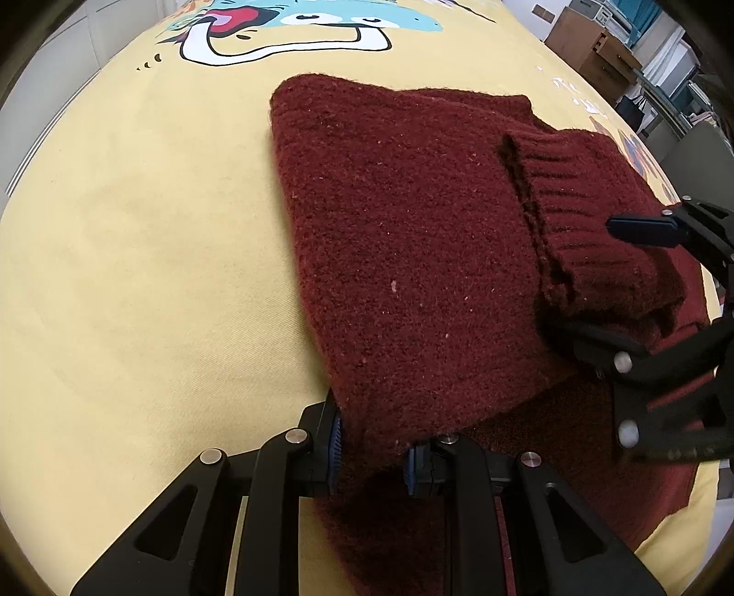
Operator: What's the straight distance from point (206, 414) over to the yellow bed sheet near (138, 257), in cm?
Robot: 7.8
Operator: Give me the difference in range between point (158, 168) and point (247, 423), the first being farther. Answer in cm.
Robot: 2.3
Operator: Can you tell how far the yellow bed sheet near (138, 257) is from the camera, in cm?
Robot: 9.6
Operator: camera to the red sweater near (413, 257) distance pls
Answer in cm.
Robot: 9.4
